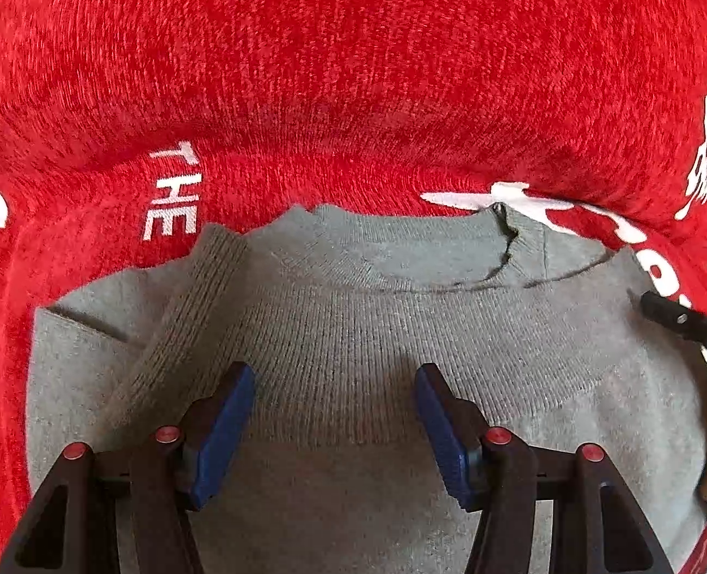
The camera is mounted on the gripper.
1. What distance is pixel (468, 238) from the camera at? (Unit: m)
0.197 m
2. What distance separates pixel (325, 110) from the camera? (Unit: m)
0.150 m
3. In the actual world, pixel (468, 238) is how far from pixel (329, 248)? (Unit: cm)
8.9 cm
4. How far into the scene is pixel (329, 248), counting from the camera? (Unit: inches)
6.6 in
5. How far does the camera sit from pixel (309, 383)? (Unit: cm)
12.1 cm
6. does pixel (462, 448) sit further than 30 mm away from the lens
Yes
